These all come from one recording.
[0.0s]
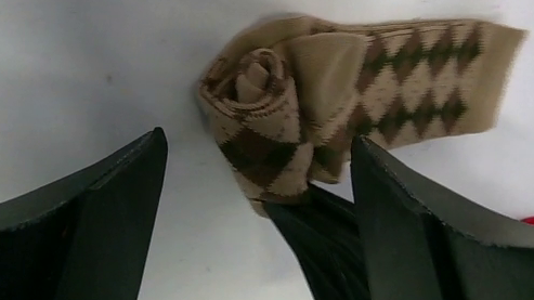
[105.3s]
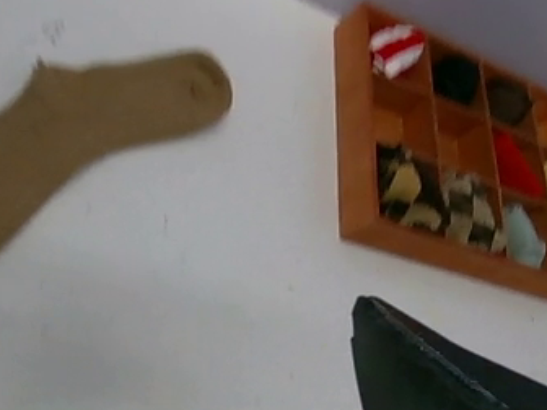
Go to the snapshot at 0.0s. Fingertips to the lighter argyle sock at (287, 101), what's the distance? Looks like 2.7cm.
